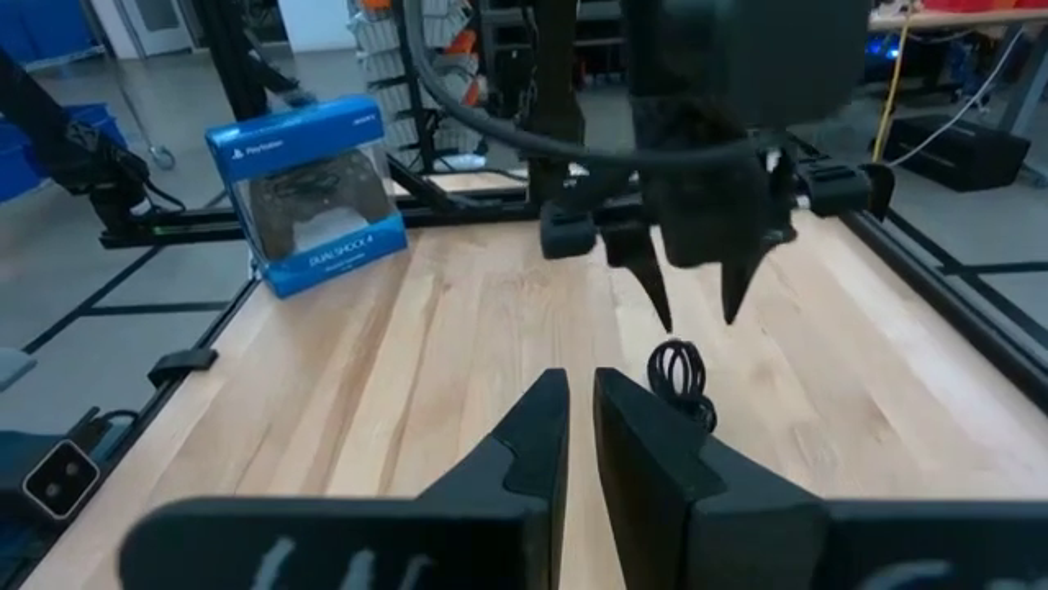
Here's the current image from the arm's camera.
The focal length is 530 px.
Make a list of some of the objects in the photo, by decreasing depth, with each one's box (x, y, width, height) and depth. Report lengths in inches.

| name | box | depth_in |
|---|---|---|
| black case | [884, 115, 146, 77] | 92.9 |
| blue game controller box | [206, 97, 200, 201] | 22.6 |
| coiled black cable | [647, 339, 70, 94] | 17.4 |

